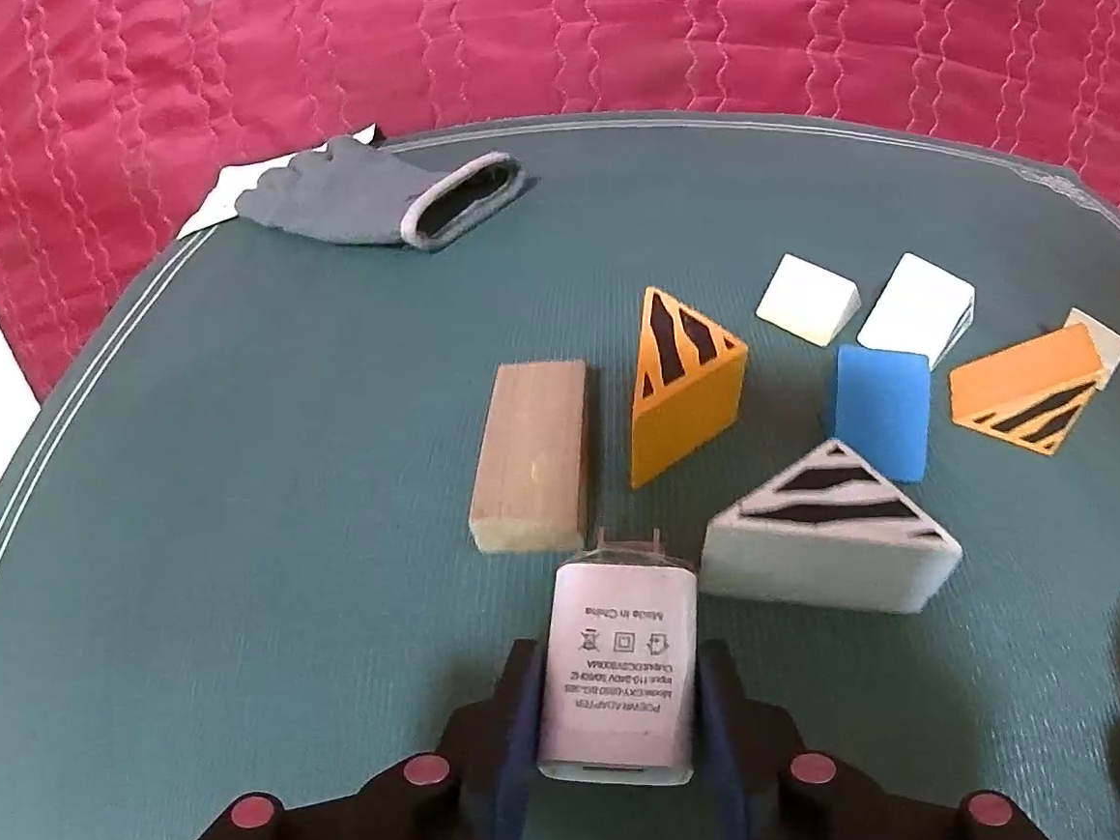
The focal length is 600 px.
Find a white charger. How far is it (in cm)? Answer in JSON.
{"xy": [623, 604], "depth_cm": 11.7}
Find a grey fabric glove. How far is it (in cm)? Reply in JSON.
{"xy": [344, 193], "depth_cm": 26.8}
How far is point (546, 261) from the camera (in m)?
0.240
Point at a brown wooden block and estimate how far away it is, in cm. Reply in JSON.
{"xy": [532, 490], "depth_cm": 14.5}
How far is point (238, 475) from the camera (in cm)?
16.9
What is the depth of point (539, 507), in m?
0.143
